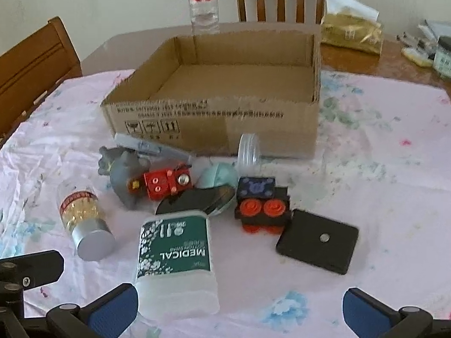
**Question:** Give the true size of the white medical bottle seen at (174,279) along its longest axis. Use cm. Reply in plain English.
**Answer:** 8.9 cm or so.

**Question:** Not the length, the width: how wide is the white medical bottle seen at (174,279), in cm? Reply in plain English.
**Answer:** 5.9 cm

